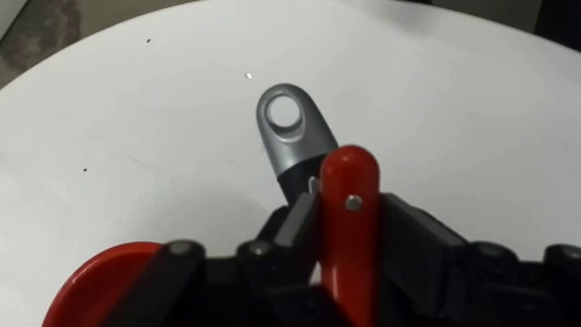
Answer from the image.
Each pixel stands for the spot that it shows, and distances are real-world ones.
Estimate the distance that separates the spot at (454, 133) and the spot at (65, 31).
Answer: 1464 millimetres
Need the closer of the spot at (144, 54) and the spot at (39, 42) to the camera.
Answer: the spot at (144, 54)
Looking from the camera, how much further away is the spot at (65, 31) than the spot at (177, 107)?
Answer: 1098 millimetres
